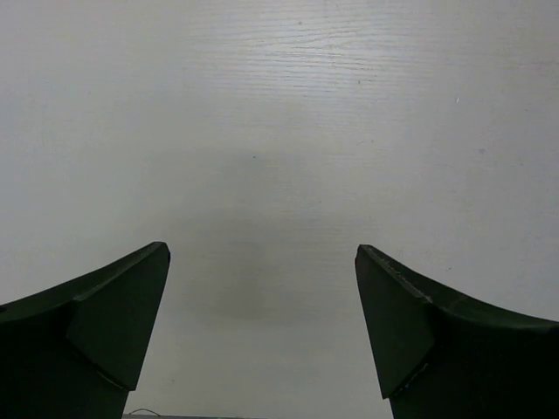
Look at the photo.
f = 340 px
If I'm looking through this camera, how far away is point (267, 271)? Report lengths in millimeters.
345 mm
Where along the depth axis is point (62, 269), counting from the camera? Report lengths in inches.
13.8 in
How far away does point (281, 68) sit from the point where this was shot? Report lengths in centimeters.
30.1 cm
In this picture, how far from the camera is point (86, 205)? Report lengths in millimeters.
334 mm
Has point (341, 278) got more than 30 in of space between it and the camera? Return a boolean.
false
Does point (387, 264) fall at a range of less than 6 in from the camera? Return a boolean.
true
